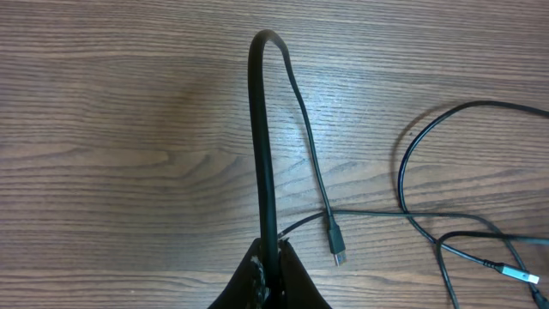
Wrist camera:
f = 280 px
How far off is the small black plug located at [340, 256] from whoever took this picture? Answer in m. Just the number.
0.295

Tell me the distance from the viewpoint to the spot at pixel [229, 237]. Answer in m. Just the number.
0.284

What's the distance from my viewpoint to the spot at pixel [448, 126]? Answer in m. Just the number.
0.288

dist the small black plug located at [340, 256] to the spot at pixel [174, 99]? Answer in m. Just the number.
0.231

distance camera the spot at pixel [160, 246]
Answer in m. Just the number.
0.279

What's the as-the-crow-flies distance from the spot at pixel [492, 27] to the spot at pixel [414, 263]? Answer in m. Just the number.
0.258

